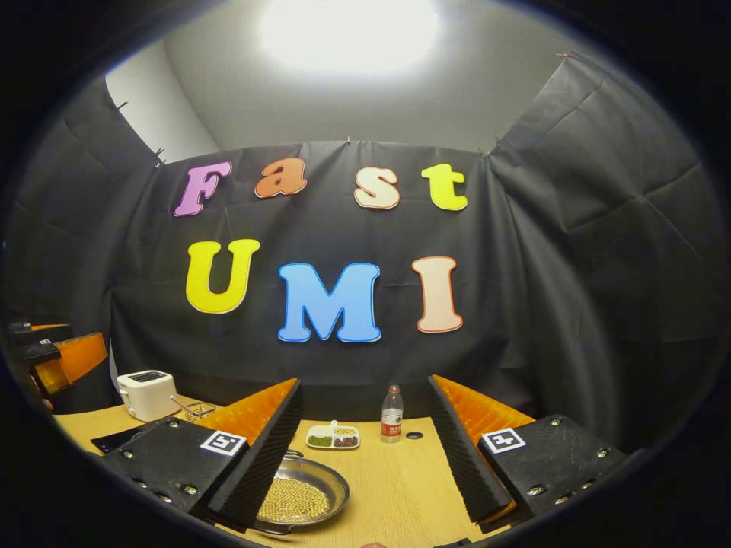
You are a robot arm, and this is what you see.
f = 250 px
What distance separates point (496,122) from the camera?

Close to 1940 mm.

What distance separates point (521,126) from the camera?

Close to 756 mm.

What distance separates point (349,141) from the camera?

Close to 1085 mm.

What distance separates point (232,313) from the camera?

Close to 804 mm.

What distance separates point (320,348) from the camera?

Close to 793 mm.

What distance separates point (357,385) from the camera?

Close to 765 mm.

